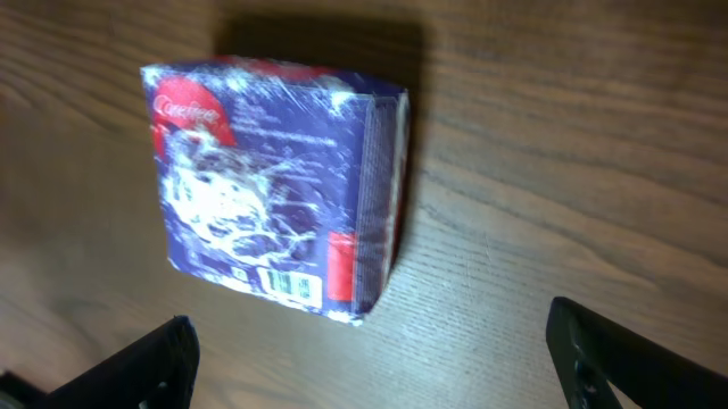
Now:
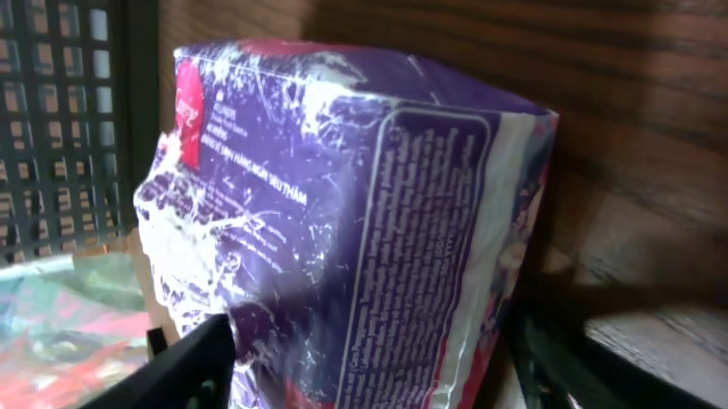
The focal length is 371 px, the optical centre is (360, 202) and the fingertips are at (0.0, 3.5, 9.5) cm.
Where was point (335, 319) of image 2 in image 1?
[354, 190]
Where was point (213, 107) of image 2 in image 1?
[233, 106]
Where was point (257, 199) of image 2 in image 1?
[295, 150]
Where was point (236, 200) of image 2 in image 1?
[275, 155]
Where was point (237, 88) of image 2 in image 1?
[261, 94]
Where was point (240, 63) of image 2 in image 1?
[258, 79]
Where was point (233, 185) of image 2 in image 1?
[271, 147]
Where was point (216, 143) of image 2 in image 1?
[247, 127]
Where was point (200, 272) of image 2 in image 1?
[256, 202]
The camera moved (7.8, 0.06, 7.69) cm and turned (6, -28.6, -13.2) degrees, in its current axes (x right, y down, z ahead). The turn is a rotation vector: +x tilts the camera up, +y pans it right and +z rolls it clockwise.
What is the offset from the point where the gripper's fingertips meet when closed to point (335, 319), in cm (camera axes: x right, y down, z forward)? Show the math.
In image 1: (354, 190)
Lens distortion: small
Corrected for the turn = (354, 190) rotated by (-6, 28.6, 13.2) degrees = (552, 253)
Parallax in x = 552 − 335 = 217 px
Pixels from centre = 552 − 360 = 192 px
Depth = (focal length × move right − pixels from centre × move ahead) / parallax = (371 × 7.8 − 192 × 7.69) / 217 = (2893.8 − 1476.48) / 217 = 1417.32 / 217 = 6.5 cm
Right of the camera = (x − centre x) × depth / focal length = (335 − 360) × 6.5 / 371 = -0.4 cm
Down from the camera = (y − centre y) × depth / focal length = (319 − 202) × 6.5 / 371 = 2.0 cm
From the fingertips = (right, down, depth) − fingertips = (-0.4, 2.0, 6.5) − (0.0, 3.5, 9.5) = (-0.4, -1.5, -3.0) cm
If I closed now, would that point be between the fingertips? no
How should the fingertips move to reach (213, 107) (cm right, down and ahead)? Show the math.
In image 1: (233, 106)
Lens distortion: small
Corrected for the turn = (233, 106) rotated by (-6, 28.6, 13.2) degrees = (442, 145)
Parallax in x = 442 − 213 = 229 px
Pixels from centre = 442 − 360 = 82 px
Depth = (focal length × move right − pixels from centre × move ahead) / parallax = (371 × 7.8 − 82 × 7.69) / 229 = (2893.8 − 630.58) / 229 = 2263.22 / 229 = 9.9 cm
Right of the camera = (x − centre x) × depth / focal length = (213 − 360) × 9.9 / 371 = -3.9 cm
Down from the camera = (y − centre y) × depth / focal length = (107 − 202) × 9.9 / 371 = -2.5 cm
From the fingertips = (right, down, depth) − fingertips = (-3.9, -2.5, 9.9) − (0.0, 3.5, 9.5) = (-3.9, -6.0, 0.4) cm
If I closed now, would that point be between the fingertips? no
